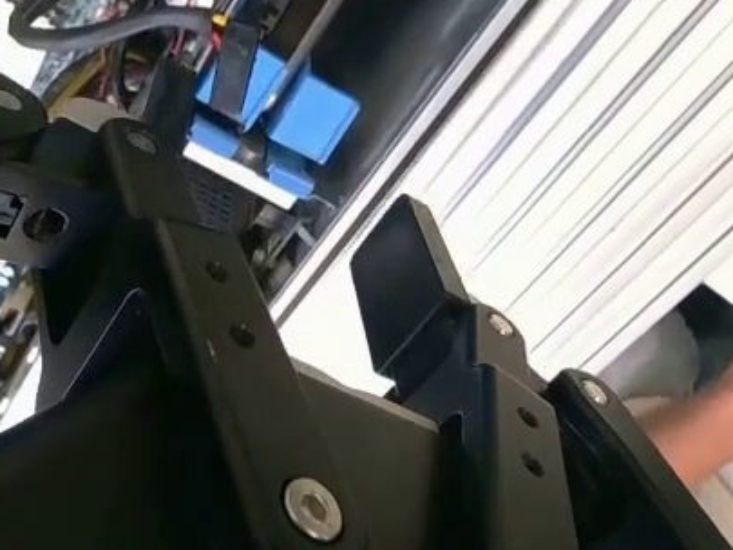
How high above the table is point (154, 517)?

Point (154, 517) is 334 mm above the table.

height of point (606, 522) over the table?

Point (606, 522) is 312 mm above the table.

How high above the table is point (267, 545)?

Relative to the table, the height of point (267, 545) is 340 mm.

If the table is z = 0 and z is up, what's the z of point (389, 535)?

Point (389, 535) is 329 mm above the table.

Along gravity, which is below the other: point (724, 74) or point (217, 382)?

Of point (724, 74) and point (217, 382), point (724, 74) is lower.

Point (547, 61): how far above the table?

Relative to the table, the height of point (547, 61) is 0 mm.

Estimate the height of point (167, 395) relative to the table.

Point (167, 395) is 320 mm above the table.

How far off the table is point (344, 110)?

Point (344, 110) is 154 mm above the table.

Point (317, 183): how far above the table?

Measured up from the table, point (317, 183) is at 151 mm.

